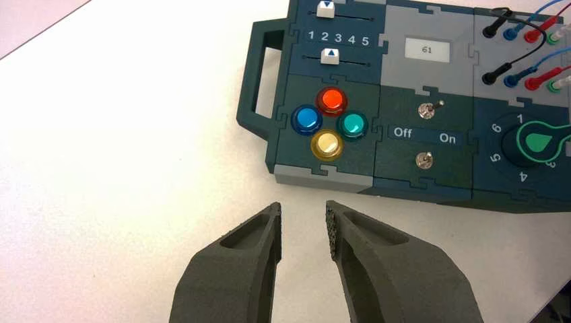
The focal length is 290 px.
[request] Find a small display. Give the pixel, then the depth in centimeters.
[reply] [428, 50], 32.1 cm
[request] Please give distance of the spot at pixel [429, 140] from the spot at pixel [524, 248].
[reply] 20.7 cm
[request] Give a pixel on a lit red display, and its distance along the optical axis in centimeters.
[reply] not in view
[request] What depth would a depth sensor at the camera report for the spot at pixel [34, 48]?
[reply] 41.4 cm
